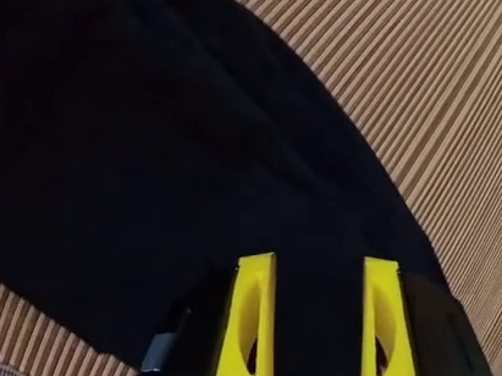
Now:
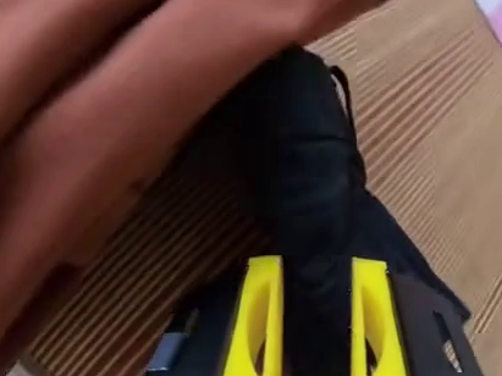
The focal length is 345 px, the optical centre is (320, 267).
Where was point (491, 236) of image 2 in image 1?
out of view
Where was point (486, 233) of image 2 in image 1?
out of view
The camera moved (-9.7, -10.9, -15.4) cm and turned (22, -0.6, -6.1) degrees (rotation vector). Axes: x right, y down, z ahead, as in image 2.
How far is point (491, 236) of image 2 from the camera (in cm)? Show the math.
In image 1: out of view, so can't triangulate
Estimated depth ≈ 51.5 cm
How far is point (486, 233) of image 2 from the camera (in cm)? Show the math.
In image 1: out of view, so can't triangulate
Estimated depth ≈ 50.9 cm
